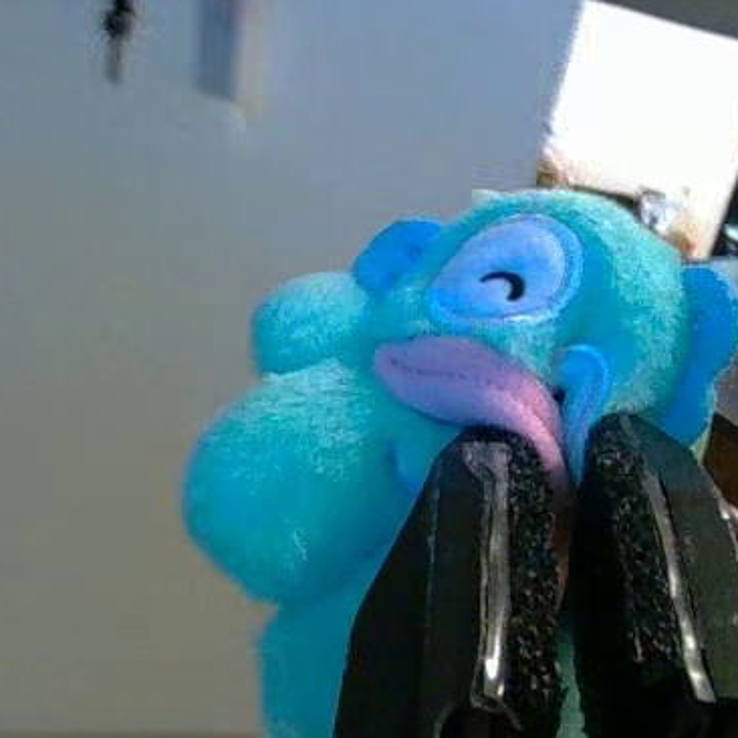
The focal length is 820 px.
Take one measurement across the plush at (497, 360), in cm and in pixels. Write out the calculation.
Real span ≈ 7.6 cm
Opposite edges: (241, 584), (647, 230)
Apparent span = √((647 - 241)² + (584 - 230)²) = 539 px
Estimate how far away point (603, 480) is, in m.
0.088
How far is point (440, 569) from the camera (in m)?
0.075
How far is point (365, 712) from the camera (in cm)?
6.7
